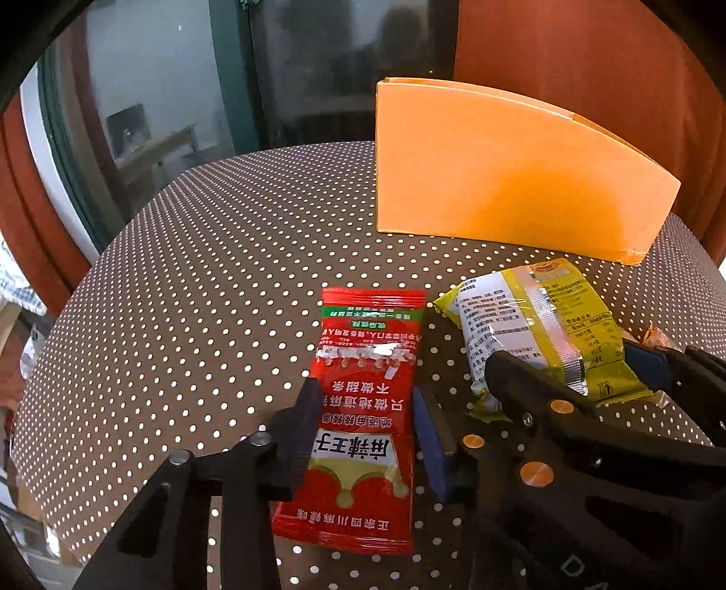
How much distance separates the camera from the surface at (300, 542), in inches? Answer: ~3.4 in
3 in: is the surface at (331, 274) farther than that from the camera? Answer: yep
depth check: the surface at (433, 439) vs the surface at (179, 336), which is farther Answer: the surface at (179, 336)
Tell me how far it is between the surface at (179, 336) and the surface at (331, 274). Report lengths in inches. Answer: ~4.6 in
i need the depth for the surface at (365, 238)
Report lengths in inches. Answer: ~8.4 in
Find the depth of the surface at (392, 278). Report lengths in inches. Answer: ~7.2 in
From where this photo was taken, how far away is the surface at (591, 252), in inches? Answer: ~7.8 in
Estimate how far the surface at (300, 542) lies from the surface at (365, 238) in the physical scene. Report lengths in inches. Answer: ~8.0 in
